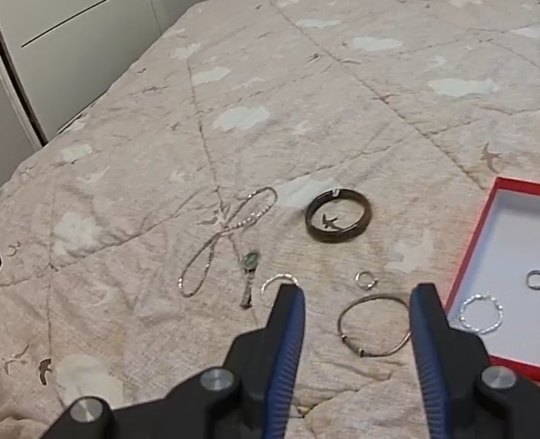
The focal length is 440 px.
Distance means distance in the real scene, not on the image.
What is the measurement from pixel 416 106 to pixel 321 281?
0.346 m

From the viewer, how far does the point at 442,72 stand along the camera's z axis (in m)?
0.686

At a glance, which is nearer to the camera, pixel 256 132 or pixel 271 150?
pixel 271 150

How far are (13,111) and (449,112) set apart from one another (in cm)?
117.8

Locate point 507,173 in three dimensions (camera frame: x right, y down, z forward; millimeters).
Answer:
(273, -51, 455)

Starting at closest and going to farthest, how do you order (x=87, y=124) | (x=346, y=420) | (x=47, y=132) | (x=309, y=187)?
(x=346, y=420) → (x=309, y=187) → (x=87, y=124) → (x=47, y=132)

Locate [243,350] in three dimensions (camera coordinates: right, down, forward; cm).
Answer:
(-0.6, 2.9, 9.5)

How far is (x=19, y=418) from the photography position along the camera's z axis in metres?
0.388

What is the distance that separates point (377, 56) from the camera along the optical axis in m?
0.799

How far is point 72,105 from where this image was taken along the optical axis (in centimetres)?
132.0

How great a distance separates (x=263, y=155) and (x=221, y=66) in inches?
16.74

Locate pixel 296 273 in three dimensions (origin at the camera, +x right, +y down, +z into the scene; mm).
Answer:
(26, 55, 445)

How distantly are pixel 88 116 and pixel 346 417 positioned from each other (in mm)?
950

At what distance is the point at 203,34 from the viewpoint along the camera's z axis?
1172mm

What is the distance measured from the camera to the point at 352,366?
0.353m

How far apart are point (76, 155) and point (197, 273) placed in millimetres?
464

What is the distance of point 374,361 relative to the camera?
349 millimetres

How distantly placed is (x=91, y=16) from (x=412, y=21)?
41.97 inches

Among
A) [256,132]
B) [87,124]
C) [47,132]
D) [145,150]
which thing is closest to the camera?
[256,132]

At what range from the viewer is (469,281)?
372 mm

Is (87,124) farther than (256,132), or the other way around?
(87,124)

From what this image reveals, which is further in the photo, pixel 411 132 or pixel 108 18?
pixel 108 18

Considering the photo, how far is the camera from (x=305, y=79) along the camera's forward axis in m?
0.782
